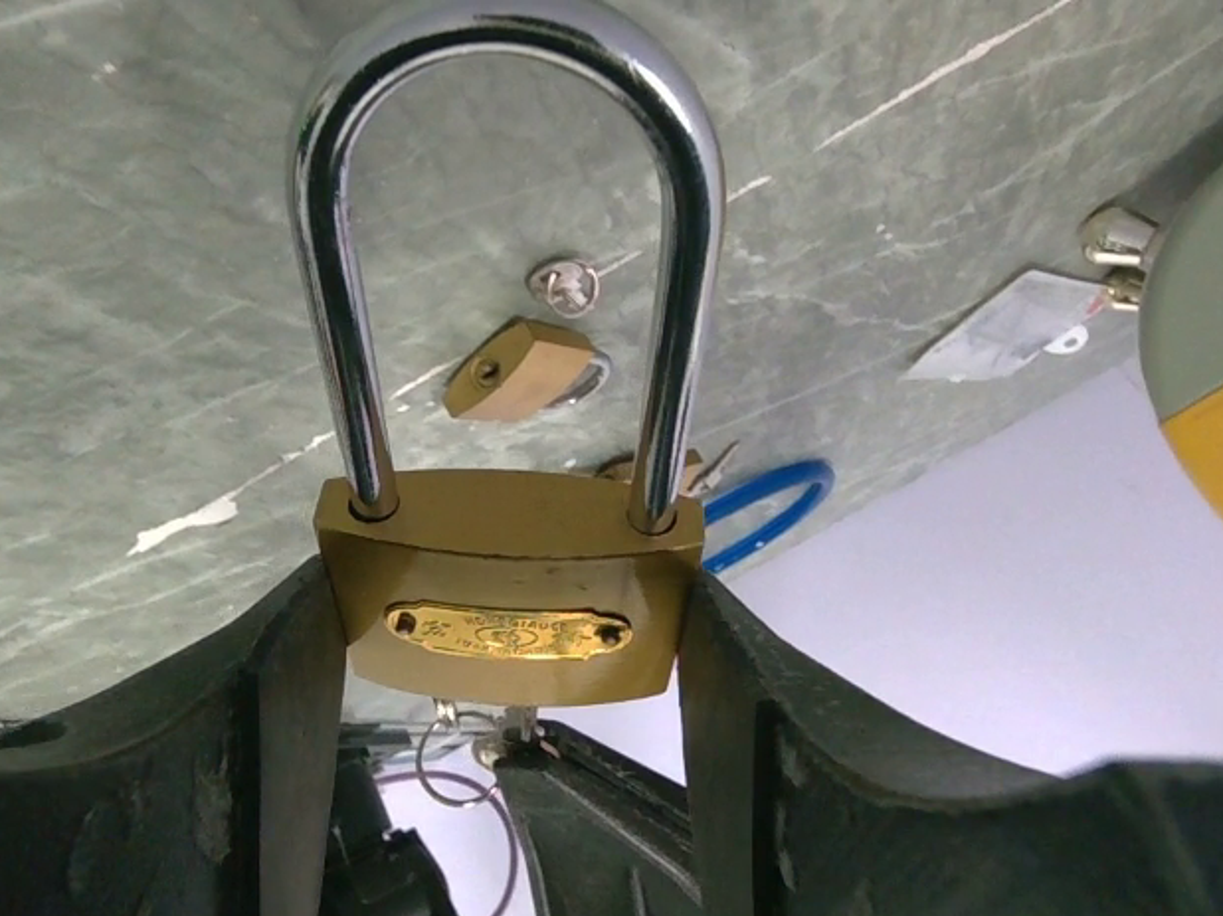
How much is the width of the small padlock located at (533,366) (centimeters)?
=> roughly 4.0cm
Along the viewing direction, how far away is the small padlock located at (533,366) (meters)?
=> roughly 0.240m
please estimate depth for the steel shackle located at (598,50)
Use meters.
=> roughly 0.076m
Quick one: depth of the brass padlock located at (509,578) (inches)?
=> roughly 4.8in
